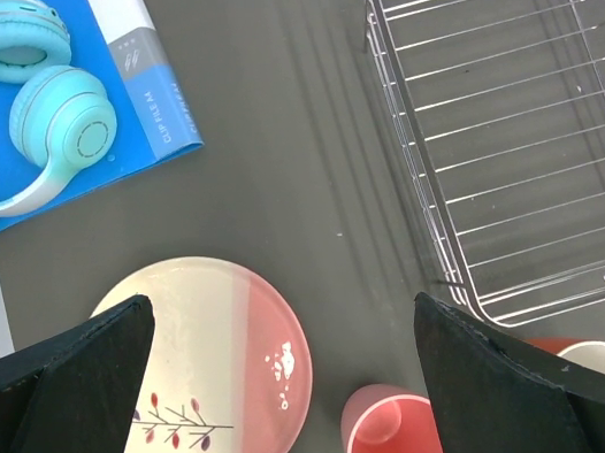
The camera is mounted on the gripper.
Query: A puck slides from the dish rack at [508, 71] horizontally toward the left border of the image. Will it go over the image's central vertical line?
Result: Yes.
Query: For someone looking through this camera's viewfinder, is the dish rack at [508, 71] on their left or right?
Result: Right.
